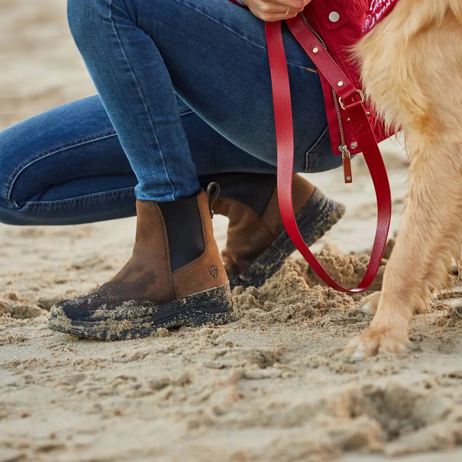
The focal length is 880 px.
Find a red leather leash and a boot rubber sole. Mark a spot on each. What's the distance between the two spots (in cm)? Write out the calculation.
Red leather leash: pixel (288, 142), depth ≈ 126.8 cm
Boot rubber sole: pixel (145, 316), depth ≈ 129.6 cm
Gap in the image plane ≈ 32.8 cm
Depth gap = 129.6 − 126.8 = 2.8 cm
Straight-line distance = √(gap in the image plane² + depth gap²) = √(32.8² + 2.8²) = 32.9 cm
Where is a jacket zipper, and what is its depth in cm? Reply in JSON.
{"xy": [339, 116], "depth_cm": 129.9}
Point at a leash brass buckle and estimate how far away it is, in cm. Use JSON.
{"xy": [360, 94], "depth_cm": 125.8}
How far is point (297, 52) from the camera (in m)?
1.298
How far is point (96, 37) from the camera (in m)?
1.251
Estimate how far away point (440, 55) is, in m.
1.123
